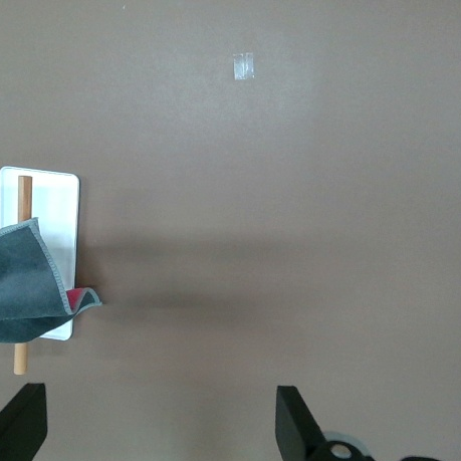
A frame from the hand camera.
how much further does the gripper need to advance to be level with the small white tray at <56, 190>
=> 371 mm
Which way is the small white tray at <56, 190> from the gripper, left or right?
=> left
